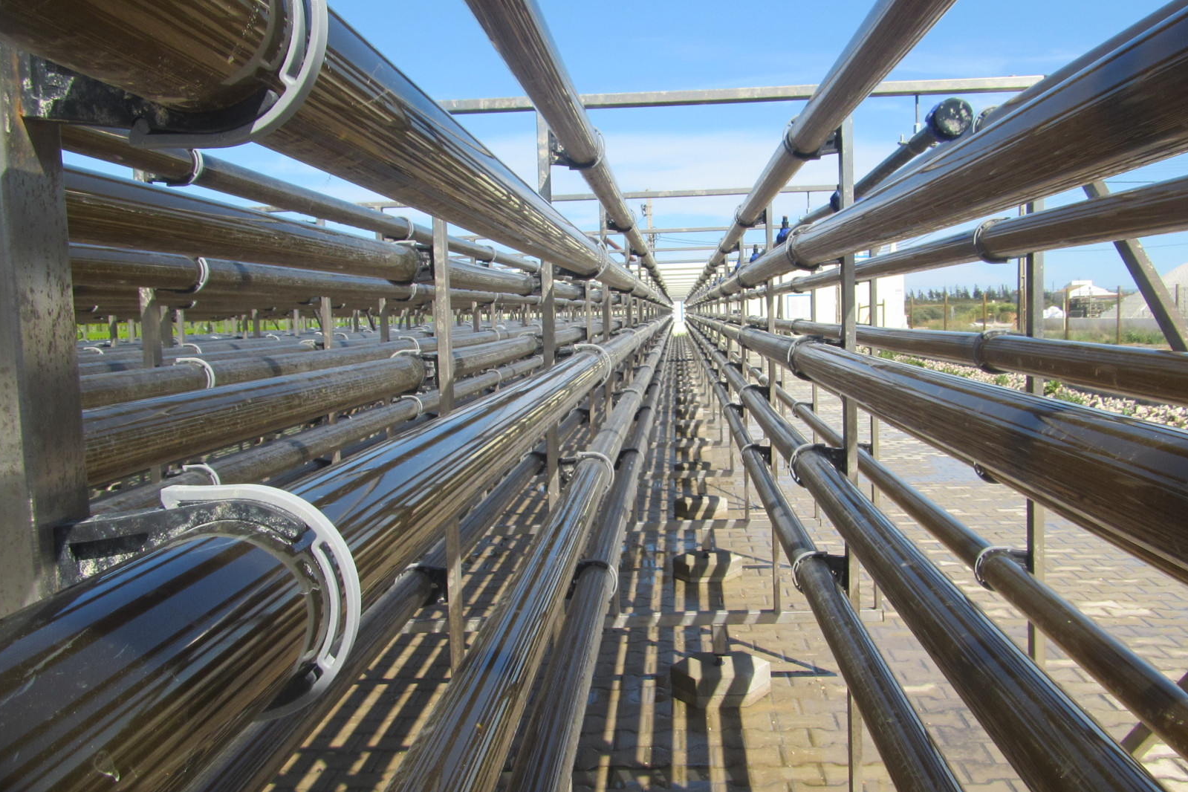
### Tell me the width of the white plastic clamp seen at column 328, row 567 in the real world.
7.1 centimeters

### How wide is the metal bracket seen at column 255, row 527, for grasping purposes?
8.3 centimeters

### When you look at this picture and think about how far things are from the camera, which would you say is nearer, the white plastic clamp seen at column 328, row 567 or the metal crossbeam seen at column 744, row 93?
the white plastic clamp

